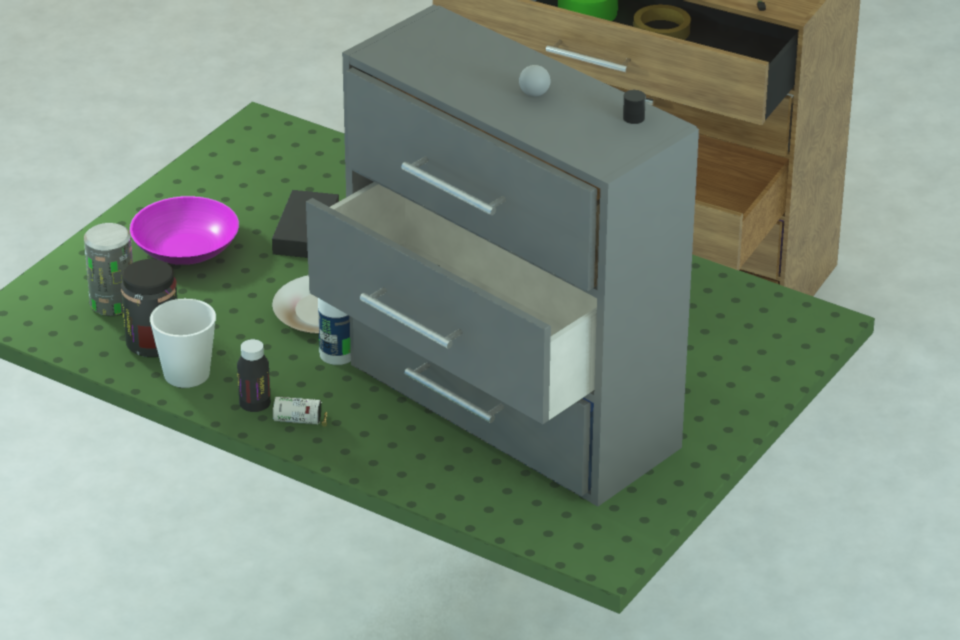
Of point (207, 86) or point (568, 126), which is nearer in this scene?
point (568, 126)

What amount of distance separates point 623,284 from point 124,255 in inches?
32.69

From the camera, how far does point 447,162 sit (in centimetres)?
380.6

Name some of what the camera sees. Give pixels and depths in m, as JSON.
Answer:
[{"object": "cup", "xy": [184, 340], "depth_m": 4.067}, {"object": "battery", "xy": [297, 410], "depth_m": 4.043}]

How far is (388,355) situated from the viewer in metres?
4.080

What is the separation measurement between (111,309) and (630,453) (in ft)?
2.682

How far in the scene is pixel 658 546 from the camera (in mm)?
3853

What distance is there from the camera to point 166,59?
6.183 metres

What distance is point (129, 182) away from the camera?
19.037 feet

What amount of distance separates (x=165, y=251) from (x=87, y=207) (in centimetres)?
137.4

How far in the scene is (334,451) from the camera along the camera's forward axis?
4.013 metres

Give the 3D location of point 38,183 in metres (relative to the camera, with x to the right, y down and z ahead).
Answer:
(-0.859, -0.266, 5.799)

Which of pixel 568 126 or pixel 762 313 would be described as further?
pixel 762 313

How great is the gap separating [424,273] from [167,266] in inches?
19.81

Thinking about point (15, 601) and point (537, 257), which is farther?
point (15, 601)

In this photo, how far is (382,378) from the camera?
4.113m

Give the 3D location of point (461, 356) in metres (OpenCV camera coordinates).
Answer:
(-0.024, 0.047, 3.828)

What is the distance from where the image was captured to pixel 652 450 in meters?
3.966
